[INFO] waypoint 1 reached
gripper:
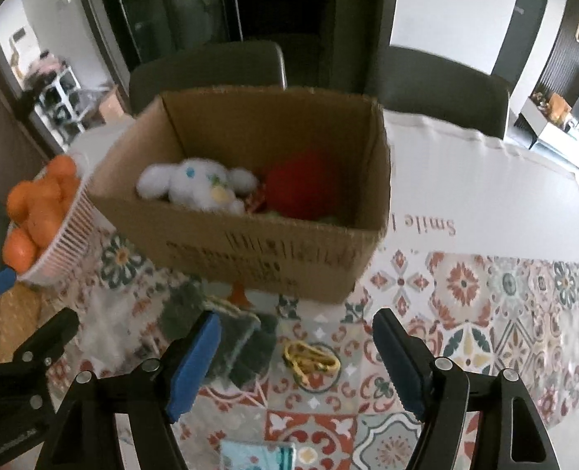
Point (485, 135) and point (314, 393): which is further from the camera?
point (485, 135)
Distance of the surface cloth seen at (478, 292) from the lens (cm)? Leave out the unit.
25.7
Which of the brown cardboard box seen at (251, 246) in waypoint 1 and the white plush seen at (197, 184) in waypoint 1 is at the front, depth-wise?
brown cardboard box
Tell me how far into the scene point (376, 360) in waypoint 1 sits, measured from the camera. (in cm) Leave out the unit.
23.4
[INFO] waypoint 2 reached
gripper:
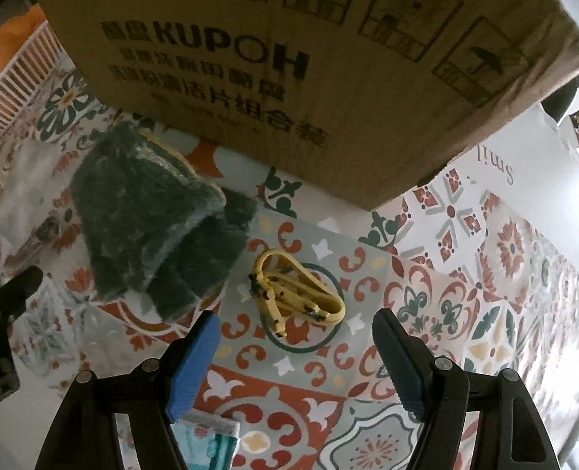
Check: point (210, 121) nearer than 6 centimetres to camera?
nope
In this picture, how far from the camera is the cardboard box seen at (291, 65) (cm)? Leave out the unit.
6.9
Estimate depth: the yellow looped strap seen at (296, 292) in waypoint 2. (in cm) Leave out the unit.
13.5
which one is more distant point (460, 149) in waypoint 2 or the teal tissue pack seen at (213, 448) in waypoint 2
teal tissue pack seen at (213, 448) in waypoint 2
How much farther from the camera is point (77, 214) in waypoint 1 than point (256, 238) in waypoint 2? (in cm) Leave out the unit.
12.9
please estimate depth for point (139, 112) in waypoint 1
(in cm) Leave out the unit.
47.9
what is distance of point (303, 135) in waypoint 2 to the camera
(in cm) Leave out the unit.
10.8
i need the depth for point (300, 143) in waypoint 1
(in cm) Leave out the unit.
26.2
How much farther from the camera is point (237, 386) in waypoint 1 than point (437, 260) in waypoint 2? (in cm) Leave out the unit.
6.0
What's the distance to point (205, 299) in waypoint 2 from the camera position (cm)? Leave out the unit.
14.2
